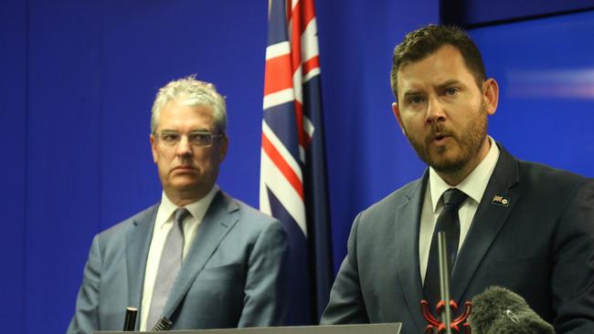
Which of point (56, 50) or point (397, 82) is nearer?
point (397, 82)

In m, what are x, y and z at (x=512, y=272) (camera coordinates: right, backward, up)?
(0.59, -2.57, -0.29)

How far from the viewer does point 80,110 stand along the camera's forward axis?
18.5 feet

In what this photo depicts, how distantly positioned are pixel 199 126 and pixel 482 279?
5.70 feet

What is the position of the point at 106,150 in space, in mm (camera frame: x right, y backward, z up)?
(-1119, -5543, 99)

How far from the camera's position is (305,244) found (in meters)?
4.45

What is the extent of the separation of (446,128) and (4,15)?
3980mm

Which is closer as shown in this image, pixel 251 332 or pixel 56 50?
pixel 251 332

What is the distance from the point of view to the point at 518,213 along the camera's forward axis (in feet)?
8.74

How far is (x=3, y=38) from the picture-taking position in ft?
19.2

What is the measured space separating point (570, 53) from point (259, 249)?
1.79 m

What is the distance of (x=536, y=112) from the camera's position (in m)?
4.49

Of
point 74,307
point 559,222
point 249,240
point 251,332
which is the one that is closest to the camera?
point 251,332

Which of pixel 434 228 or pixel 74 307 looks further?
pixel 74 307

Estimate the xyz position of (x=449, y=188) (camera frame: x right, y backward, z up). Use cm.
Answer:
(45, -281, -6)

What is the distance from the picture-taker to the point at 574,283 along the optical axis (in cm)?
245

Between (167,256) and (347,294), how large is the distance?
113 cm

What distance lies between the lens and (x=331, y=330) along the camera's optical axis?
5.97 ft

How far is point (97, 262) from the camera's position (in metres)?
3.96

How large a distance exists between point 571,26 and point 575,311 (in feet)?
7.66

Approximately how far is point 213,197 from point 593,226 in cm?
186

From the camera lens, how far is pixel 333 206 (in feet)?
15.7

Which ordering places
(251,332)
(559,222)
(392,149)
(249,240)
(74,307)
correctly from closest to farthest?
(251,332)
(559,222)
(249,240)
(392,149)
(74,307)
